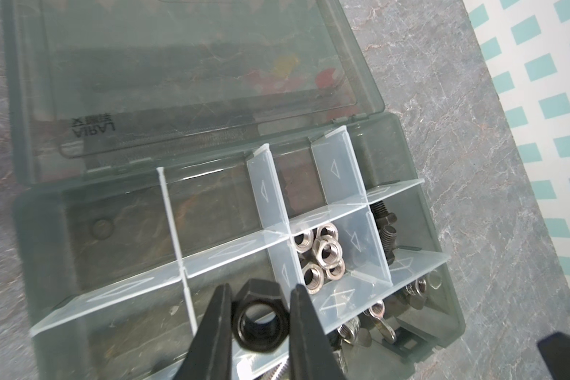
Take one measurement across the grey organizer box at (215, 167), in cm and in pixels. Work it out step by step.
Actual span: about 32.5 cm
Opposite edges: (15, 169), (413, 166)
Span in pixels = sqrt((413 - 15)^2 + (169 - 166)^2) = 398 px
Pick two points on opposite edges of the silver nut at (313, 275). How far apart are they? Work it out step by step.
Actual span: about 2.6 cm
Opposite edges: (311, 262), (316, 292)
Span in pixels = sqrt((316 - 311)^2 + (292 - 262)^2) = 30 px
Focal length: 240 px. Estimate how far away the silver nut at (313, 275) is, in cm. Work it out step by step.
Depth = focal length * actual span / span in pixels = 240 * 2.6 / 30 = 20.8 cm
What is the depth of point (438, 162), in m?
0.32
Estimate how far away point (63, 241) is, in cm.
16.9
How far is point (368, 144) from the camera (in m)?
0.28
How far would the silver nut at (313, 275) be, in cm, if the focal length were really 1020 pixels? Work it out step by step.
Depth = focal length * actual span / span in pixels = 1020 * 2.6 / 30 = 88.4 cm
